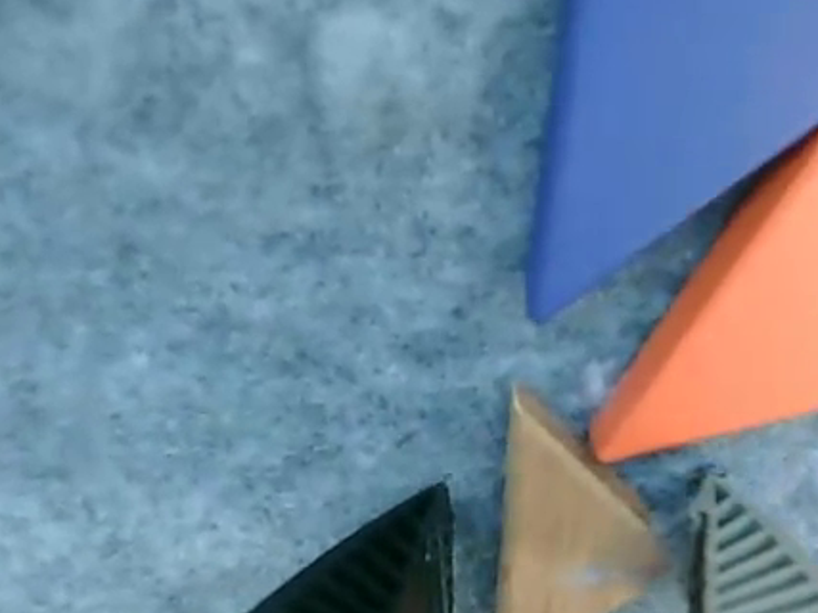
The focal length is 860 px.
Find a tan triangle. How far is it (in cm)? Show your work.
Pixel: (581, 544)
Edge pixels: (503, 532), (660, 543)
Size in pixels = √((660 − 503)² + (543 − 532)²) = 157 px
True size ≈ 2.2 cm
Distance = focal length × true size / size in pixels = 860 × 2.2 / 157 = 12.1 cm
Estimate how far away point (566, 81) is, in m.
0.081
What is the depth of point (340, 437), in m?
0.112
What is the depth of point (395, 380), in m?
0.107
